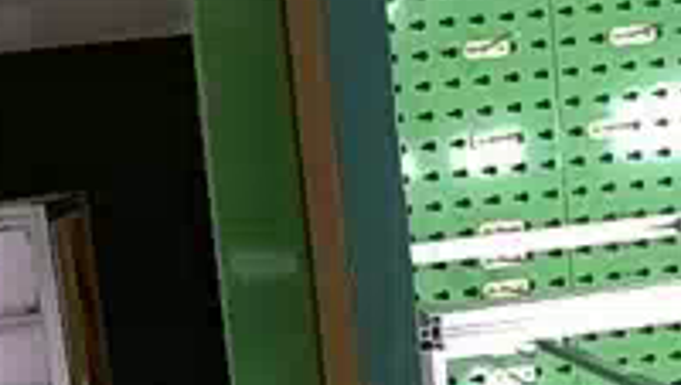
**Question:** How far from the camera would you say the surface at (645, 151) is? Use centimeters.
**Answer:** 133.1cm

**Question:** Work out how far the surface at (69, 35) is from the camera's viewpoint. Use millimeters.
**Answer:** 1274mm

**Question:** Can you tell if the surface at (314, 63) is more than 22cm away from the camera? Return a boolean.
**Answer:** true

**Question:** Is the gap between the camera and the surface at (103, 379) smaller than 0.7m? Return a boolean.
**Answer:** false

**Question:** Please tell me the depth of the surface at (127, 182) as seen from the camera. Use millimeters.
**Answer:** 1206mm

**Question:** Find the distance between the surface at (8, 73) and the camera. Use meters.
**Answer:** 1.181m

